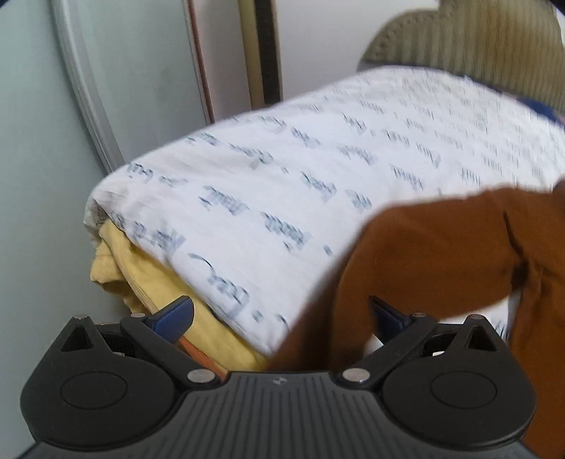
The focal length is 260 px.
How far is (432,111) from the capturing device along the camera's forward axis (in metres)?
0.361

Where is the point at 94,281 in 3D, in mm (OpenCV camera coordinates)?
(-209, 53, 243)

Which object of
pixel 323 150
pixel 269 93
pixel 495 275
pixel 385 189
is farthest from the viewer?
pixel 269 93

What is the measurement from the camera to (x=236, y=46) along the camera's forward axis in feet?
3.064

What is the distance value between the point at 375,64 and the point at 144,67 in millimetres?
994

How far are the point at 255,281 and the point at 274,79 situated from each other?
0.926 metres

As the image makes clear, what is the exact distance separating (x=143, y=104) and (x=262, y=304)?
2.110 feet

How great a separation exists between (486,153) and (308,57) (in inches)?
38.74

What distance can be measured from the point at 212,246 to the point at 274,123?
0.177 m

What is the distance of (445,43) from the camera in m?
0.826

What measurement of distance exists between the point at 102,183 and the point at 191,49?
1.002m

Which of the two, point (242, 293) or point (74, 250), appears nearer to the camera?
point (242, 293)

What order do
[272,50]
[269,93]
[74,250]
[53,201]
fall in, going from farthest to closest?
[269,93], [272,50], [74,250], [53,201]

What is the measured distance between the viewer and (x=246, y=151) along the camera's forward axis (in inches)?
9.98

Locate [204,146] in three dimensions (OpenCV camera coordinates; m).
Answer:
(-0.075, -0.089, 0.251)

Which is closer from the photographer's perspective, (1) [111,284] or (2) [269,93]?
(1) [111,284]

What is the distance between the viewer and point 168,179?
228 millimetres

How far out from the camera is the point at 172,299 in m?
0.181

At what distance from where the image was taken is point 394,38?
0.855 m

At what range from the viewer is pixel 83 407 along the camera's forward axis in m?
0.038

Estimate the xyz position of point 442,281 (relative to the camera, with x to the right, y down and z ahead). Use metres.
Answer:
(0.114, 0.033, 0.158)

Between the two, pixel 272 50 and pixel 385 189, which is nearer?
pixel 385 189

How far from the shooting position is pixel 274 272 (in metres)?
0.179
